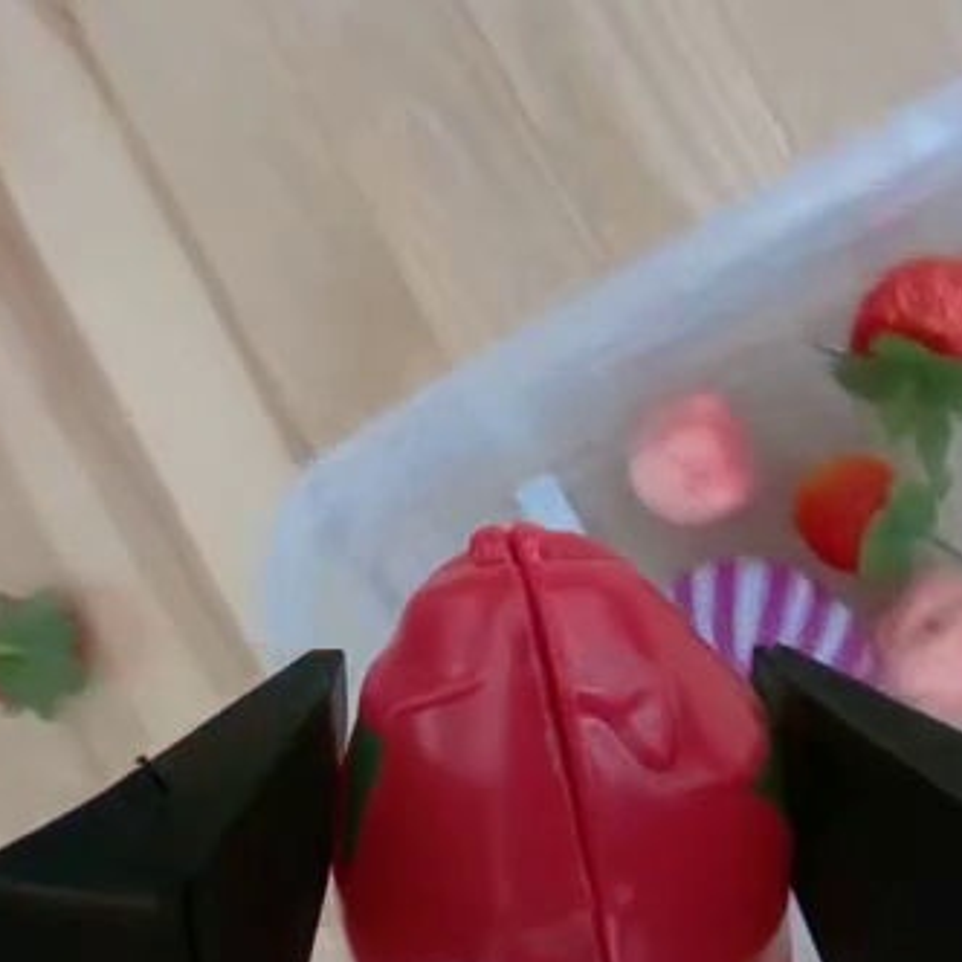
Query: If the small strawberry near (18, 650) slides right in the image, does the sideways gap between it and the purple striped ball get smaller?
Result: yes
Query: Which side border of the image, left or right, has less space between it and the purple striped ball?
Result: right
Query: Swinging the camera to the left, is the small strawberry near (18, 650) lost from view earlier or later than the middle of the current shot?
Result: later
